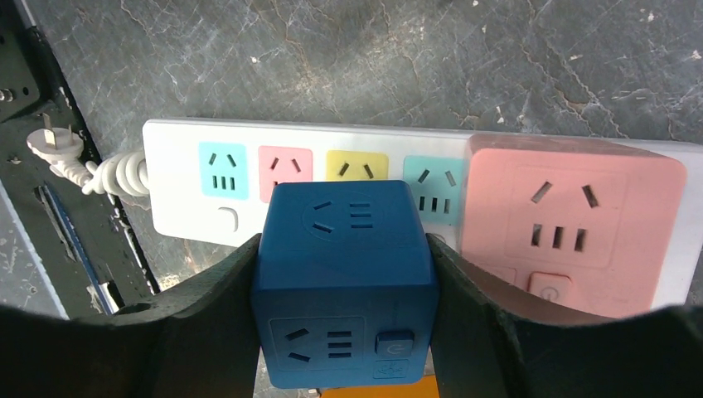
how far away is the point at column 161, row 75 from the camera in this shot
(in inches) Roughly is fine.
10 inches

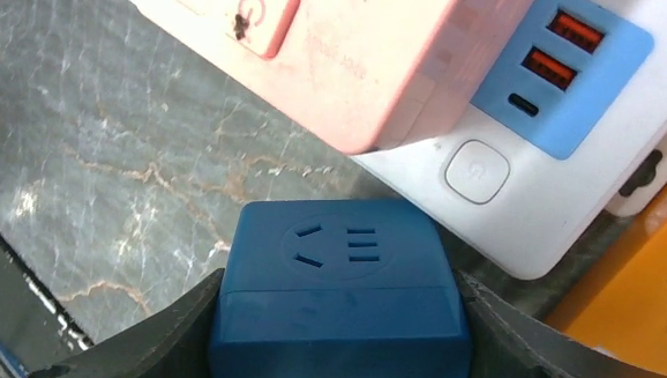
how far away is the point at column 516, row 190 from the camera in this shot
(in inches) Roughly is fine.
5 inches

